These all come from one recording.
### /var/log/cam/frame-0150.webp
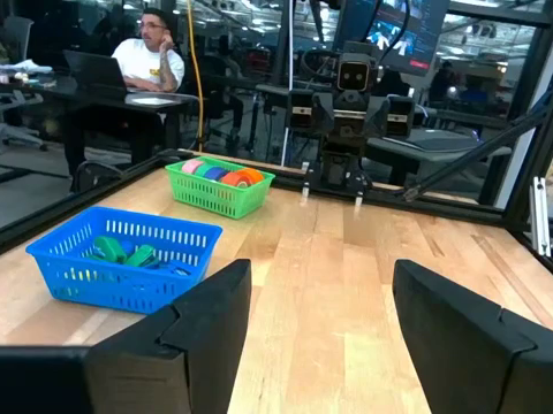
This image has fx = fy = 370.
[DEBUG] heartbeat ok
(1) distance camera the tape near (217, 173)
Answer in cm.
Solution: 60.2 cm
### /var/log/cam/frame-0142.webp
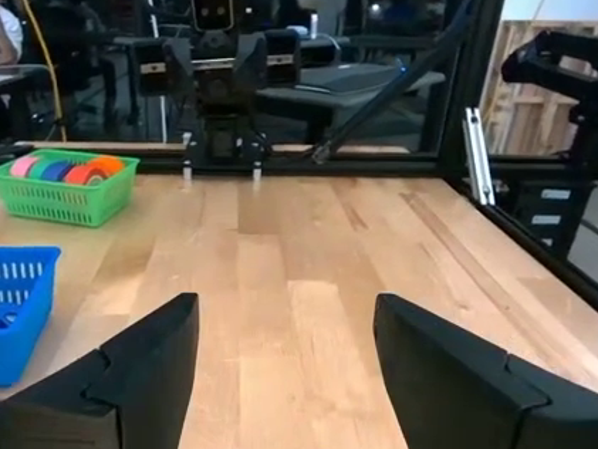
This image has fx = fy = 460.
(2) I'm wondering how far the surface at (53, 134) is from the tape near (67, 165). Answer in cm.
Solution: 206.1 cm
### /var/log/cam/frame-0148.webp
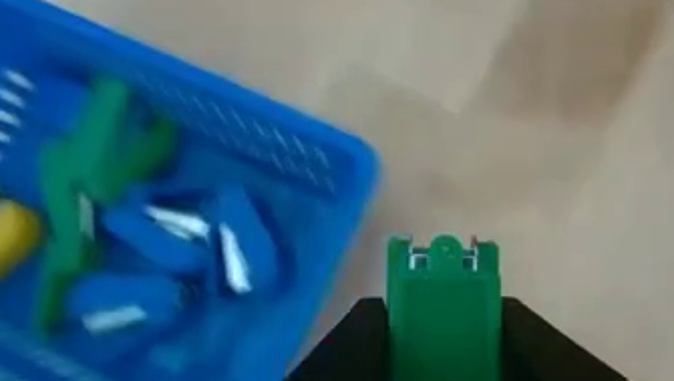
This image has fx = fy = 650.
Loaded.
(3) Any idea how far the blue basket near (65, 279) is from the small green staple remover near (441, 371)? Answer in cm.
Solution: 18.6 cm
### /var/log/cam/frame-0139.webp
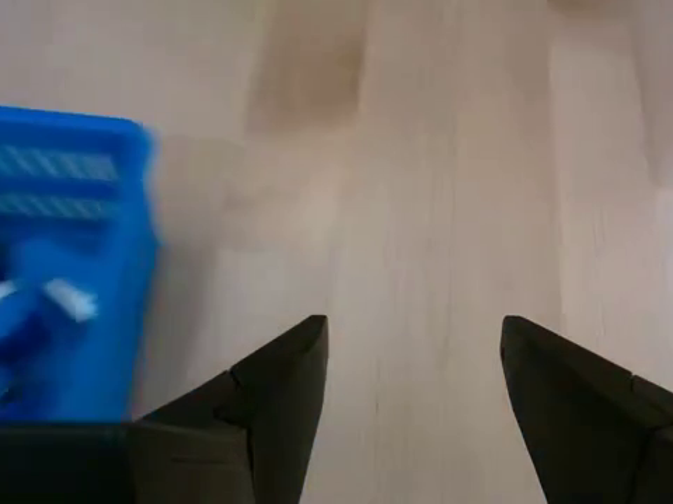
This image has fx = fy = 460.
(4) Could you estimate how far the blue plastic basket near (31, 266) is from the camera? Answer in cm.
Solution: 16.7 cm
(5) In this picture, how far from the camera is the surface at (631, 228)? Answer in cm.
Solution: 18.9 cm
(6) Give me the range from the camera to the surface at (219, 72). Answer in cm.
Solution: 20.8 cm
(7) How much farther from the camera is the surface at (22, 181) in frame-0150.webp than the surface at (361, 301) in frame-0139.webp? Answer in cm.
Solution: 256.3 cm
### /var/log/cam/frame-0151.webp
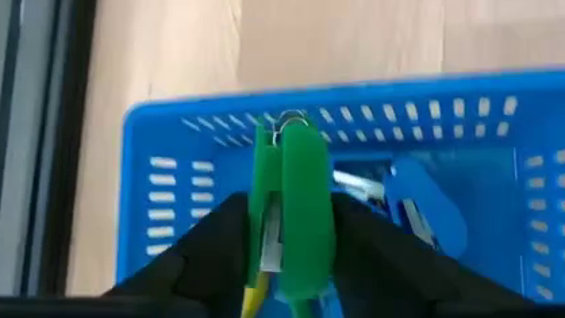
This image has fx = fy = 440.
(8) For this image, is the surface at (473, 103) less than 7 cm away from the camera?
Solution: no
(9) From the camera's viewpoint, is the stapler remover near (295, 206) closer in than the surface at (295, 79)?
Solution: yes
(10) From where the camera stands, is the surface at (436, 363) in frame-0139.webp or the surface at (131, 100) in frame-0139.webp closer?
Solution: the surface at (436, 363) in frame-0139.webp
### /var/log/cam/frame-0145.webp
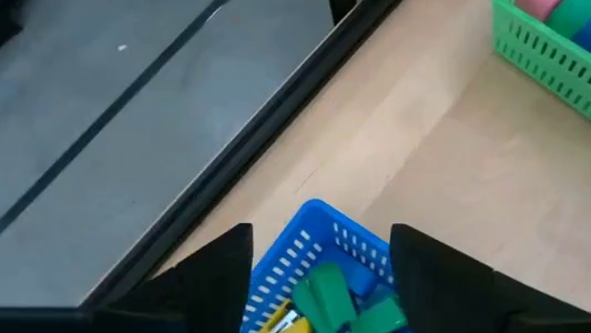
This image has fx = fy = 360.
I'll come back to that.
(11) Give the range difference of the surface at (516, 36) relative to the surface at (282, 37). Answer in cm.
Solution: -124.2 cm
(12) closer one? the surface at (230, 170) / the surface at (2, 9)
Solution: the surface at (230, 170)
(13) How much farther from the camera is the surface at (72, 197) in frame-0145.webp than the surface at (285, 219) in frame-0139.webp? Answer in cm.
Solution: 123.2 cm
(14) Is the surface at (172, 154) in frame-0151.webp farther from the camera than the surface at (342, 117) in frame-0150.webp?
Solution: no
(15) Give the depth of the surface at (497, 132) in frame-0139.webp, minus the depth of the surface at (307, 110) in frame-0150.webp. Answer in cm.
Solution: -37.7 cm
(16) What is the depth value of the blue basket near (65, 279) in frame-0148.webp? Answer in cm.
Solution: 23.5 cm
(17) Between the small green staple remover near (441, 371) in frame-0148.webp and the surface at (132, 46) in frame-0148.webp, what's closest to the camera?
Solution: the small green staple remover near (441, 371) in frame-0148.webp
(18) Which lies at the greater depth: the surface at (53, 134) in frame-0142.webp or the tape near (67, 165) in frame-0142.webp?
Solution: the surface at (53, 134) in frame-0142.webp
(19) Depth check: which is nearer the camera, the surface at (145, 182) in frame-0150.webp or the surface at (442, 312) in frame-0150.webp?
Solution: the surface at (442, 312) in frame-0150.webp
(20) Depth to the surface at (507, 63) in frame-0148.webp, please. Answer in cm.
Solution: 23.0 cm
